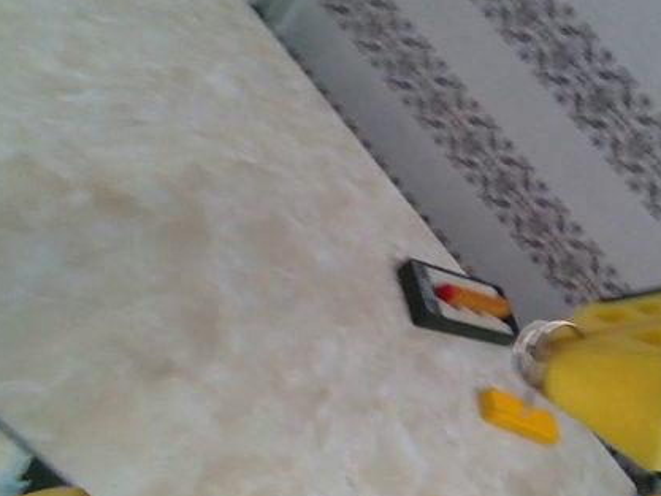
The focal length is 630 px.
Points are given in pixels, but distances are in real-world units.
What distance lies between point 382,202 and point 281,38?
0.953 feet

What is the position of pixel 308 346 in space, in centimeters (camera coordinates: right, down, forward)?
(-1.6, 7.4, 46.5)

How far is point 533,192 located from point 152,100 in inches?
16.13

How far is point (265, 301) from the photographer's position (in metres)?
0.467

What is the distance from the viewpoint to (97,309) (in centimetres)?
37.7

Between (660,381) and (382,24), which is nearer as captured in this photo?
(660,381)

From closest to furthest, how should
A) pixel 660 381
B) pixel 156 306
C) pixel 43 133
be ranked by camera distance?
pixel 660 381, pixel 156 306, pixel 43 133

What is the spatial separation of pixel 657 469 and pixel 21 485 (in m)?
0.211

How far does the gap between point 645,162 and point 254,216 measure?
39.9cm

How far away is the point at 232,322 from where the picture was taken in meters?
0.435

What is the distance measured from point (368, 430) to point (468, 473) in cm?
10.1

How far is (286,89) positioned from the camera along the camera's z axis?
67.9cm

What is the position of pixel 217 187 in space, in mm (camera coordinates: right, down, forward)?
(-90, -48, 513)

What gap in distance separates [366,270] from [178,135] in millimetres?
198

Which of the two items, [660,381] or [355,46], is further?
[355,46]

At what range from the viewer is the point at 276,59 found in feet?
2.317

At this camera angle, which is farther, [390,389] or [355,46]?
[355,46]

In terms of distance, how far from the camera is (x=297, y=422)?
0.414m

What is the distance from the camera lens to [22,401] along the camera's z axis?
0.318 meters

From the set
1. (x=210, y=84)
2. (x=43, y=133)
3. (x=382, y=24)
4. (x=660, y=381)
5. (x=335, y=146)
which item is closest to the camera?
(x=660, y=381)

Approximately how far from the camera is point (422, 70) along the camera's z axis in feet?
2.394

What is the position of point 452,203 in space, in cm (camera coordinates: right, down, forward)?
(14.6, -5.2, 74.6)

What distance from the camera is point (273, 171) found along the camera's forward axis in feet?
1.878
